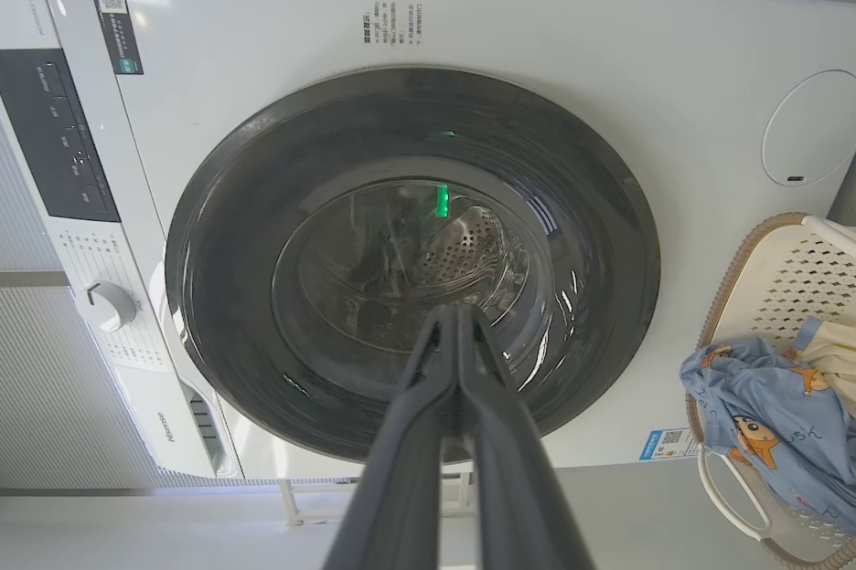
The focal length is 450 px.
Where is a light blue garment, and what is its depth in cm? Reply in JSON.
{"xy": [798, 438], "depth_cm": 39.0}
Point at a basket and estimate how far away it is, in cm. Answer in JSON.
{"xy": [815, 267], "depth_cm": 41.8}
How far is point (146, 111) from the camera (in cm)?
36.6
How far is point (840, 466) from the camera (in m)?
0.359
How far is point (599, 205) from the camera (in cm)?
38.1
